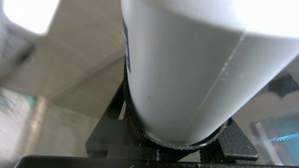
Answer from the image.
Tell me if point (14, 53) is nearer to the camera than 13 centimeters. No.
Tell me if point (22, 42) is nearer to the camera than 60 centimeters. Yes.
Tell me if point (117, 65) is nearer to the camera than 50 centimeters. No.
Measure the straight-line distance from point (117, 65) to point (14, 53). 40.8 centimeters.
